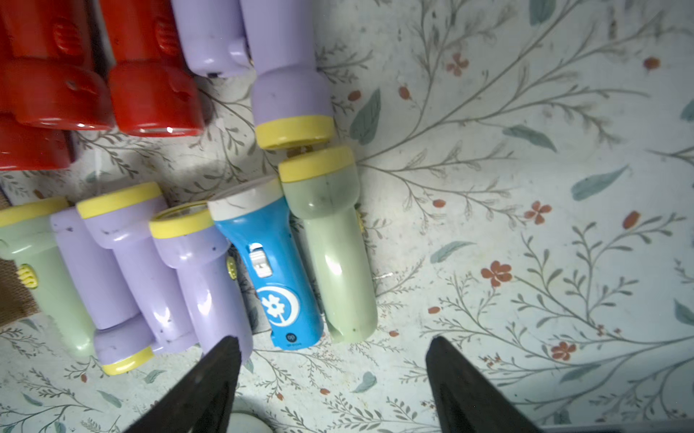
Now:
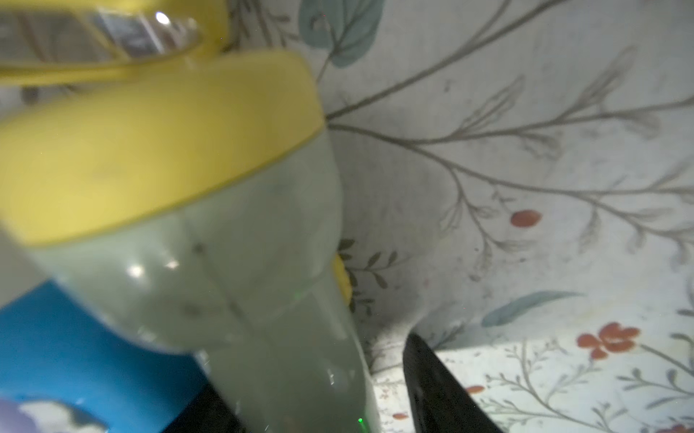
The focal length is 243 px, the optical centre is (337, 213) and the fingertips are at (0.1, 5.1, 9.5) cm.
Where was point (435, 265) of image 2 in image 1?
[403, 226]
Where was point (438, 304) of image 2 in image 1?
[407, 248]
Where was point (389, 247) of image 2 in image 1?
[382, 216]
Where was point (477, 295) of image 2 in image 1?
[425, 243]
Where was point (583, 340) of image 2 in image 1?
[484, 272]
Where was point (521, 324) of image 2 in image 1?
[450, 261]
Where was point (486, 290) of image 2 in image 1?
[429, 240]
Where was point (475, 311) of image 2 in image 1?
[426, 253]
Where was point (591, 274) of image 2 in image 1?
[476, 232]
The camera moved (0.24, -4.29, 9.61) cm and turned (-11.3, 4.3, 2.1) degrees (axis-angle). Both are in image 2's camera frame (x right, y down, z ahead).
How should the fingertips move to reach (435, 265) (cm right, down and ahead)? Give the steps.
In image 1: (403, 226)
Lens distortion: small
Corrected for the turn = (403, 226) rotated by (11.3, -4.3, -2.1) degrees = (384, 176)
Disparity in y = 176 − 265 = -89 px
Pixels from centre = 176 − 213 = -37 px
Depth = (focal length × move down − pixels from centre × move ahead) / disparity = (243 × (-4.29) − (-37) × 9.61) / (-89) = (-1042.47 − (-355.57)) / (-89) = -686.9 / (-89) = 7.7 cm
Right of the camera = (x − centre x) × depth / focal length = (435 − 337) × 7.7 / 243 = 3.1 cm
Down from the camera = (y − centre y) × depth / focal length = (265 − 213) × 7.7 / 243 = 1.6 cm
Offset = (right, down, depth) − fingertips = (3.1, 1.6, 7.7) − (0.1, 5.1, 9.5) = (3.0, -3.5, -1.8) cm
Between the fingers? no
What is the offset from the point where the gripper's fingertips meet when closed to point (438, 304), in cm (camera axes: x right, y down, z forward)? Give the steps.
In image 1: (407, 248)
Lens distortion: small
Corrected for the turn = (407, 248) rotated by (11.3, -4.3, -2.1) degrees = (387, 197)
Disparity in y = 197 − 304 = -107 px
Pixels from centre = 197 − 213 = -16 px
Depth = (focal length × move down − pixels from centre × move ahead) / disparity = (243 × (-4.29) − (-16) × 9.61) / (-107) = (-1042.47 − (-153.76)) / (-107) = -888.71 / (-107) = 8.3 cm
Right of the camera ≈ 3.4 cm
Down from the camera ≈ 2.9 cm
Offset = (right, down, depth) − fingertips = (3.4, 2.9, 8.3) − (0.1, 5.1, 9.5) = (3.3, -2.2, -1.2) cm
Between the fingers? no
